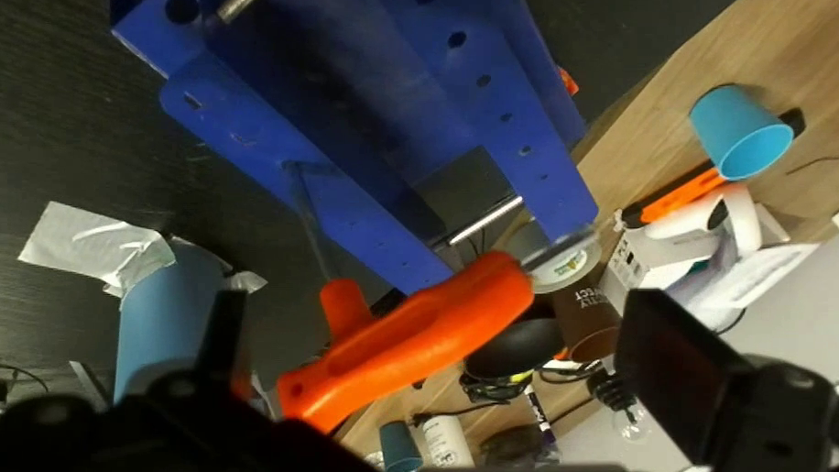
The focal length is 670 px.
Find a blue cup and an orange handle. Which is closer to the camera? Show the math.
Blue cup: at (743, 135), depth: about 70.2 cm
Orange handle: at (385, 355), depth: about 17.7 cm
Comparison: 17.7 < 70.2
Closer to the camera: orange handle
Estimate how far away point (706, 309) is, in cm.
100.0
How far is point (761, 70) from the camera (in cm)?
74.1
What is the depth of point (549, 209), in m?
0.295
